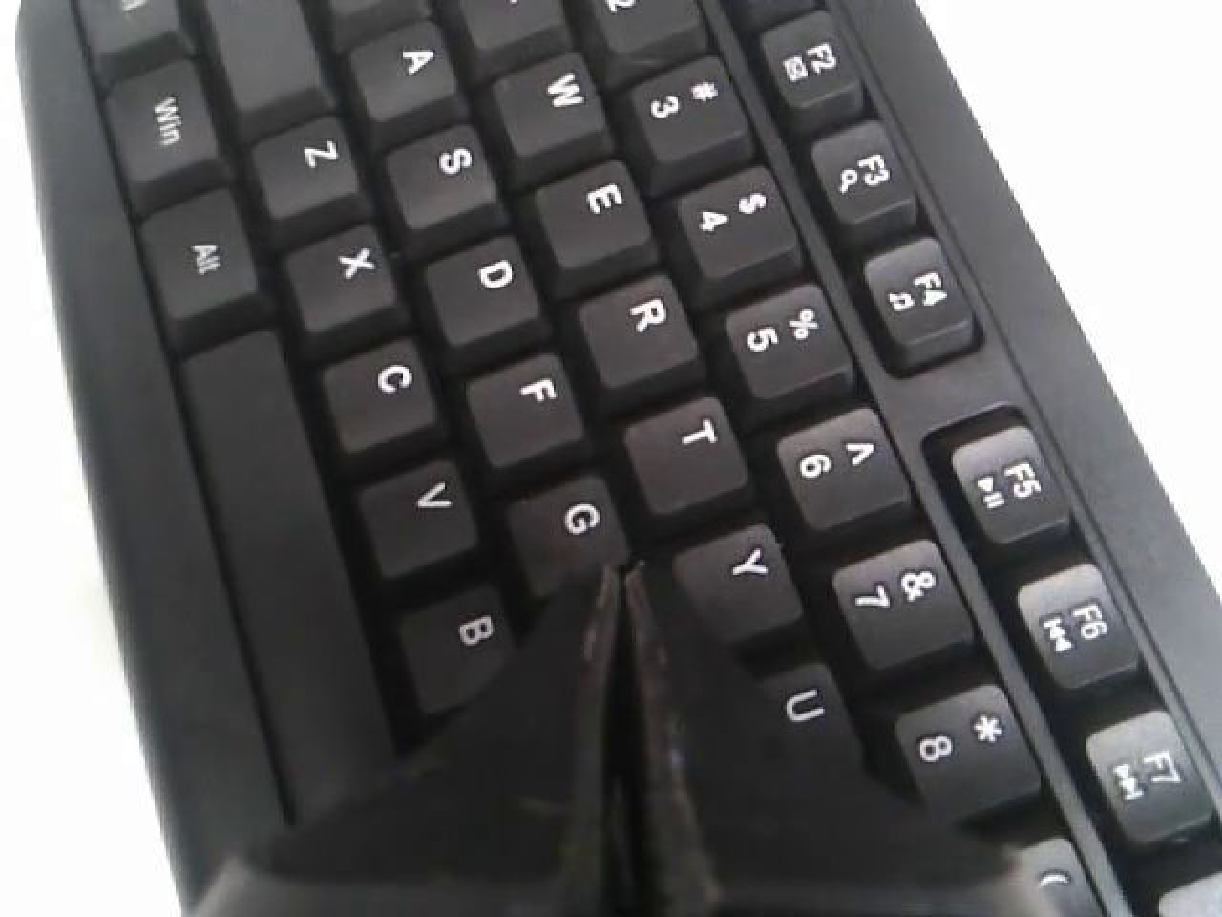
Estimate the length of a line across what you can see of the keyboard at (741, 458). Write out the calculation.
True span ≈ 15.2 cm
Edges: (86, 458), (1144, 458)
Apparent span = 1144 − 86 = 1058 px
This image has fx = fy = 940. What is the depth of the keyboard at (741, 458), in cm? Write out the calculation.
Depth = focal length × true span / apparent span = 940 × 15.2 / 1058 = 13.5 cm
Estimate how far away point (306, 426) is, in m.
0.137
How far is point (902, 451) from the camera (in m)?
0.129
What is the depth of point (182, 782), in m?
0.132
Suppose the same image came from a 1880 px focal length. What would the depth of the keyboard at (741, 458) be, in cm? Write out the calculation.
Depth = focal length × true span / apparent span = 1880 × 15.2 / 1058 = 27.0 cm
